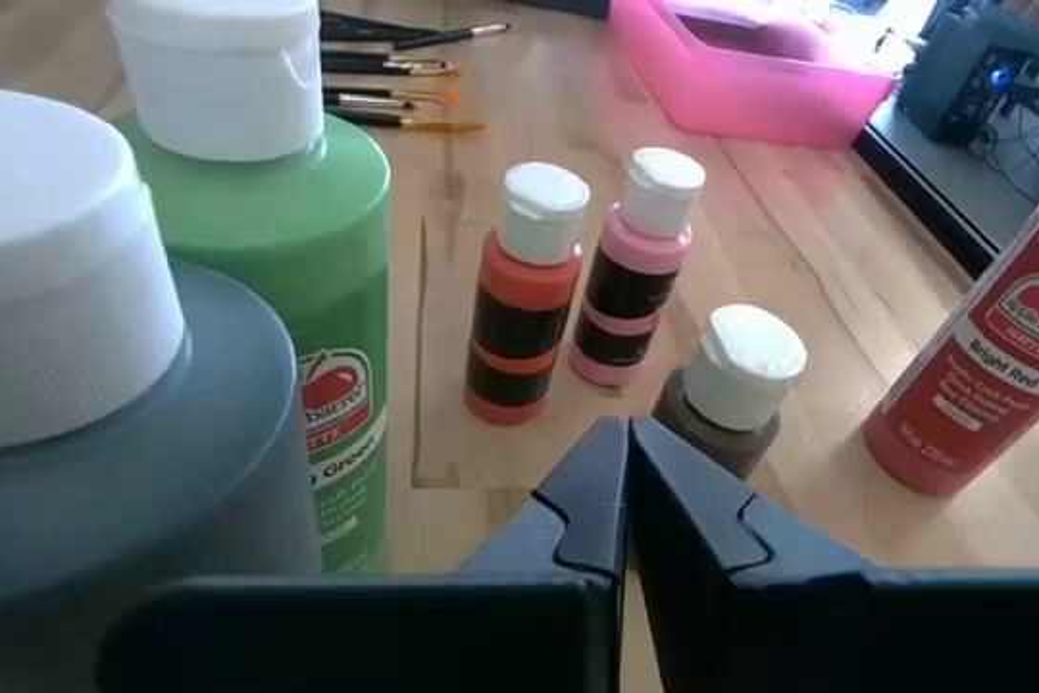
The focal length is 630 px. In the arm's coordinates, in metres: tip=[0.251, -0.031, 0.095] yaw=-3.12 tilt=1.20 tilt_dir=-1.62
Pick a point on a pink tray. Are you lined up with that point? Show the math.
Pink tray: at (747, 79)
Where the gripper would land if lowered straight down: (550, 680)
Gap right in the picture ≈ 0.125 m
Gap up in the picture ≈ 0.399 m
Picture right, in the arm's axes = (cos(yaw), sin(yaw)) = (cos(-3.12), sin(-3.12)) = (-1.000, -0.022)
Picture up, in the arm's axes = (-sin(yaw), cos(yaw)) = (0.022, -1.000)
Move = gap right × picture right + gap up × picture up = 0.125 × (-1.000, -0.022) + 0.399 × (0.022, -1.000) = (-0.116, -0.402) m
Target = tip + move = (0.251, -0.031) + (-0.116, -0.402) = (0.135, -0.433) m
Length of the move = √((-0.116)² + (-0.402)²) = 0.418 m
Lined up (within 0.02 m)? 0.418 ≥ 0.02, so no
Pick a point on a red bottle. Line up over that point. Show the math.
Red bottle: at (1016, 328)
Where the gripper would land if lowered straight down: (550, 680)
Gap right in the picture ≈ 0.148 m
Gap up in the picture ≈ 0.094 m
Picture right, in the arm's axes = (cos(yaw), sin(yaw)) = (cos(-3.12), sin(-3.12)) = (-1.000, -0.022)
Picture up, in the arm's axes = (-sin(yaw), cos(yaw)) = (0.022, -1.000)
Move = gap right × picture right + gap up × picture up = 0.148 × (-1.000, -0.022) + 0.094 × (0.022, -1.000) = (-0.146, -0.097) m
Target = tip + move = (0.251, -0.031) + (-0.146, -0.097) = (0.105, -0.128) m
Length of the move = √((-0.146)² + (-0.097)²) = 0.175 m
Lined up before the move (within 0.02 m)? 0.175 ≥ 0.02, so no
